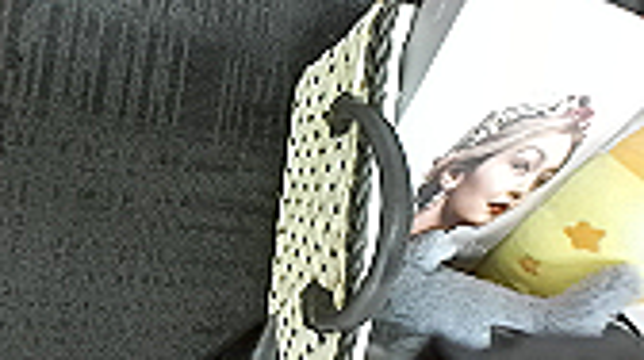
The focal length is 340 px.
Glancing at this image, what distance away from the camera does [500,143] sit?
0.750 feet

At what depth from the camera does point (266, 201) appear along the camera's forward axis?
1.149 ft

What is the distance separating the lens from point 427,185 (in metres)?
0.245

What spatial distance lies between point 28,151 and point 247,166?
0.181 meters

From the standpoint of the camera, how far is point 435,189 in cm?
24.9

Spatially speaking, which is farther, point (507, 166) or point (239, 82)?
point (239, 82)

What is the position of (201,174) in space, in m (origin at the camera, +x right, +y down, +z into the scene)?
(-0.111, -0.015, 0.327)

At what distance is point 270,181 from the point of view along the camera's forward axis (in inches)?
13.79

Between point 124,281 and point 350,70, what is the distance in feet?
0.897

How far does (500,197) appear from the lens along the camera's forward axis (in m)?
0.269

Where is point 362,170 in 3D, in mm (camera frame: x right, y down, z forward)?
(26, -11, 200)

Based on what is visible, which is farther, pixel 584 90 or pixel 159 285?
pixel 159 285

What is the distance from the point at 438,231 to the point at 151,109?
27.2cm

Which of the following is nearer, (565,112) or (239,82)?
(565,112)

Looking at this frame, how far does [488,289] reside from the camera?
0.266 meters

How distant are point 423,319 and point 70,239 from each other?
0.997 ft

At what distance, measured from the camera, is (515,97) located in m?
0.205

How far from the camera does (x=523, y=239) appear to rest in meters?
0.302

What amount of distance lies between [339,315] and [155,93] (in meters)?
0.256

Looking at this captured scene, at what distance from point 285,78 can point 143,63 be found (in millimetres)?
131

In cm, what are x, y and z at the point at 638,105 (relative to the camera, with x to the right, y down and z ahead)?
(21.5, -5.7, 22.8)
